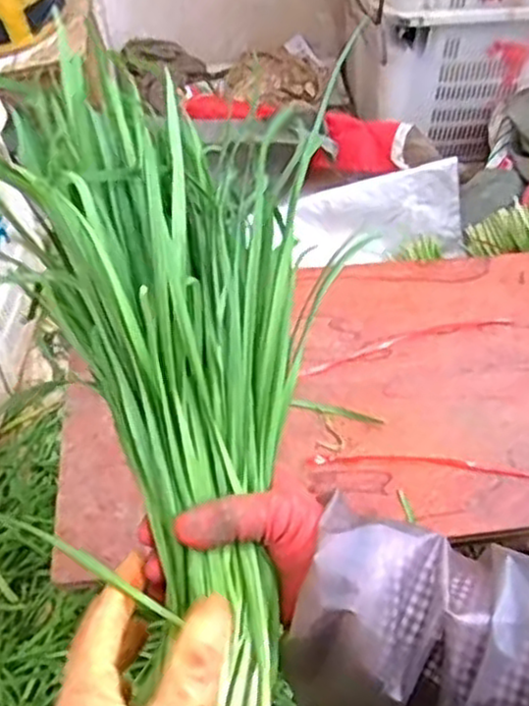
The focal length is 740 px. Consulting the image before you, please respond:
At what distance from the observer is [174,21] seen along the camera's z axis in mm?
1919

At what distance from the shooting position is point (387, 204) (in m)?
1.407

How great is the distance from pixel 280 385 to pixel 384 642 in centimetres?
15.5

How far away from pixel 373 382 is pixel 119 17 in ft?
4.807

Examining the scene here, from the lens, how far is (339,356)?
2.659ft

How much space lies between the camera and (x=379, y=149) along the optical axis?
4.798 ft

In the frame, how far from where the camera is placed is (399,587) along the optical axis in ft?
1.251

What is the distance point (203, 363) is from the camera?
40.8cm

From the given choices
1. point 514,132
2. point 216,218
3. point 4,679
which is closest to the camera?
point 216,218

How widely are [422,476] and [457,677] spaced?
339 mm

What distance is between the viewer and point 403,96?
5.146 ft

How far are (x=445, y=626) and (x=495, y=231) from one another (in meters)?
0.999

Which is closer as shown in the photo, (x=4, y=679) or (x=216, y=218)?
(x=216, y=218)

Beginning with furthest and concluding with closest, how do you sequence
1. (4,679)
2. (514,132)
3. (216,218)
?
(514,132) → (4,679) → (216,218)

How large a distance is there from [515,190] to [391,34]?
0.389 metres

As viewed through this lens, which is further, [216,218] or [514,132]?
[514,132]

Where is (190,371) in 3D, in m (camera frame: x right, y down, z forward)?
(-0.038, 0.011, 0.405)

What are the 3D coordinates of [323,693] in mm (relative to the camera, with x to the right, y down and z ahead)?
(34, 191, 402)

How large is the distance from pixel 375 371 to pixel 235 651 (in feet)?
1.513

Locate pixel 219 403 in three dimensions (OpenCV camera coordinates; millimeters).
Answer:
(-23, 28, 404)

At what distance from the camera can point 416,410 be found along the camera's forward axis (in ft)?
2.493

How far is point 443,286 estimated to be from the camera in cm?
89.4
